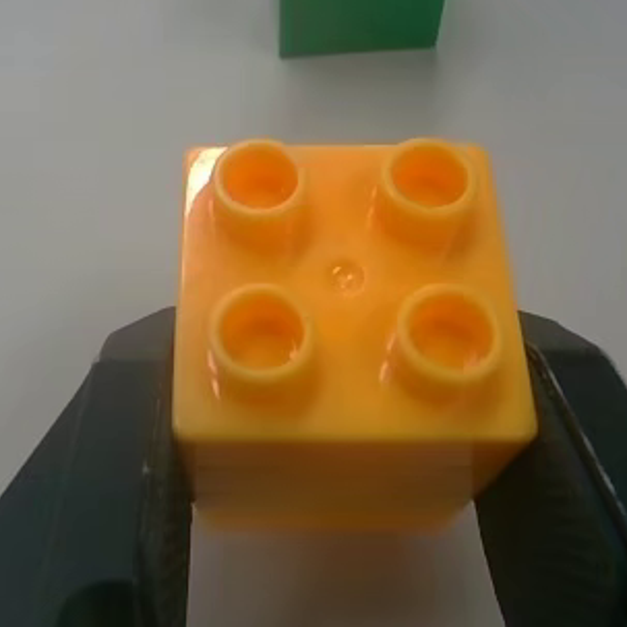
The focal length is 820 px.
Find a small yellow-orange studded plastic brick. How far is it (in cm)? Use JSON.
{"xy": [352, 381], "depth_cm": 7.2}
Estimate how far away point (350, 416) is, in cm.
7.1
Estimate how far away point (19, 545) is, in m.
0.062
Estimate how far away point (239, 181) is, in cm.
8.1
